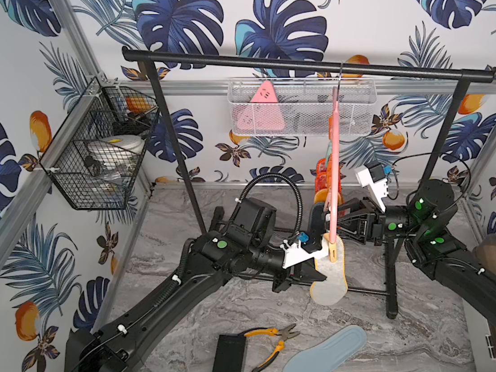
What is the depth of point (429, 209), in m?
0.574
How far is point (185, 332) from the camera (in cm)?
90.0
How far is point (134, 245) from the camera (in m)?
1.111
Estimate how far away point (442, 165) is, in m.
1.203
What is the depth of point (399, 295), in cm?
96.6
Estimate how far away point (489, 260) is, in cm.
81.6
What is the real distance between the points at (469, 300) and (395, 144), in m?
0.717
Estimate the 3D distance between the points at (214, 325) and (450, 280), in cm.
61.4
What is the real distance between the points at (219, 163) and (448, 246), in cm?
85.1
